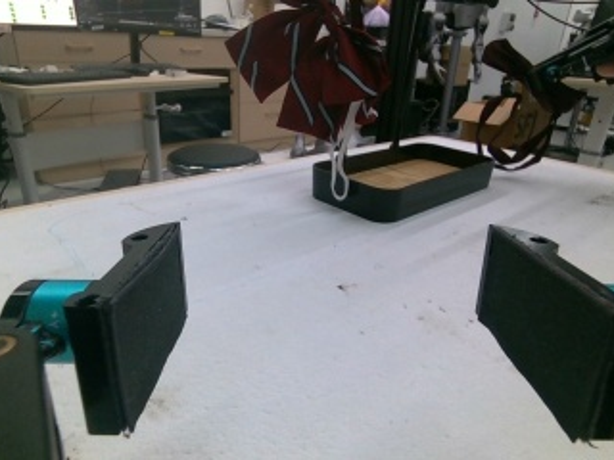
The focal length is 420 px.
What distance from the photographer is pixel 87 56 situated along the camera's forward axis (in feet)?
7.13

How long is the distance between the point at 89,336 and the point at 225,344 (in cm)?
14.1

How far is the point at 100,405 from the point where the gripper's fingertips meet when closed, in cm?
6.4

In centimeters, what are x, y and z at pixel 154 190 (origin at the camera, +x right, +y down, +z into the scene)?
(-14.9, -3.8, 40.0)

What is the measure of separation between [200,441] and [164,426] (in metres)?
0.02

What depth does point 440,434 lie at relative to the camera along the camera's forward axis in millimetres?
162

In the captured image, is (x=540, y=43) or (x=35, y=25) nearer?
(x=35, y=25)

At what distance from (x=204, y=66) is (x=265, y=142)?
765 mm

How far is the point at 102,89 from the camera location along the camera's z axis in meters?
1.29

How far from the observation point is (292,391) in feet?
0.58

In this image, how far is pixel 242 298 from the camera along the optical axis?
23.9 centimetres

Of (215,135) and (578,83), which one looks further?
(215,135)

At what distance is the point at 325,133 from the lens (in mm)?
355

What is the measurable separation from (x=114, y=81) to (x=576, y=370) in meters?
1.56

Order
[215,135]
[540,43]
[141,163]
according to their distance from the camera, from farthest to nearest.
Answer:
[540,43] > [215,135] > [141,163]

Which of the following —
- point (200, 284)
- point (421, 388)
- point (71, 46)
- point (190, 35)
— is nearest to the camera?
point (421, 388)

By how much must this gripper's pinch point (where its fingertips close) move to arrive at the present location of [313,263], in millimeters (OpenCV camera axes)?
(-1, 15, 169)

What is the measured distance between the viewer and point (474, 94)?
377.0 cm

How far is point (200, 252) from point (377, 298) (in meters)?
0.12

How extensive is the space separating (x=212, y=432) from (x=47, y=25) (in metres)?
1.74

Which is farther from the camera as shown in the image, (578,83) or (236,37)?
(578,83)

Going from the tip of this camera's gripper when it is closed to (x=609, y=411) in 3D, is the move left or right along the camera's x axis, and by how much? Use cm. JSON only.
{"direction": "right", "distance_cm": 4.2}

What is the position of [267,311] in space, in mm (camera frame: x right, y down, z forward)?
(-22, 45, 229)

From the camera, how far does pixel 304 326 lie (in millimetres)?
218

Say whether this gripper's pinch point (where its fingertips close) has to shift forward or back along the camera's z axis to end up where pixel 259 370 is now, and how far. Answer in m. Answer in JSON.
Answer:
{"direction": "forward", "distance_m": 0.073}

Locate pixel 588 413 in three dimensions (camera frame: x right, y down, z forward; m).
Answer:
(0.045, 0.029, 0.068)

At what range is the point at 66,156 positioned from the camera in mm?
1677
